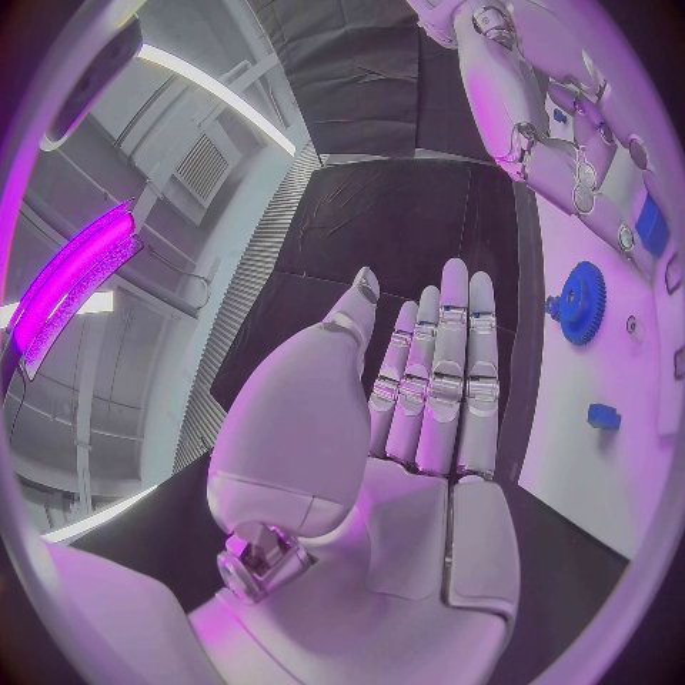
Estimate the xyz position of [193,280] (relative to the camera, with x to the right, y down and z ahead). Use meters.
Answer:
(-1.611, -0.533, 1.652)

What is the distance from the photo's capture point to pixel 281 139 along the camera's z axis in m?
1.447

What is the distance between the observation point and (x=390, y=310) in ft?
2.639

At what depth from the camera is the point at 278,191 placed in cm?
152.0

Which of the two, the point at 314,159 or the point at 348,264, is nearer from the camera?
the point at 348,264

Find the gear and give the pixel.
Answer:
[578, 301]

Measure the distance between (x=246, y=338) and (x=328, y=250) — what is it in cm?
62.5

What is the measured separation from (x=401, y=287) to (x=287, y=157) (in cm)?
180.9

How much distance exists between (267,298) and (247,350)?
283 mm

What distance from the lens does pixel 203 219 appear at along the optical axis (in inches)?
68.35

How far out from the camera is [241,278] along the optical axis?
1368 mm

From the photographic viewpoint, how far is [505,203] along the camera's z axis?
0.616 metres

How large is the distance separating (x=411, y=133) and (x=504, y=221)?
592 mm

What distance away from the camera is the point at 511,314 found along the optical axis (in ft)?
1.879

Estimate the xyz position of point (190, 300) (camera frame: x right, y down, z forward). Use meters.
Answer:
(-1.574, -0.349, 1.592)

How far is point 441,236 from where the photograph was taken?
29.17 inches

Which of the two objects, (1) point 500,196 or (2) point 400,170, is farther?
(2) point 400,170
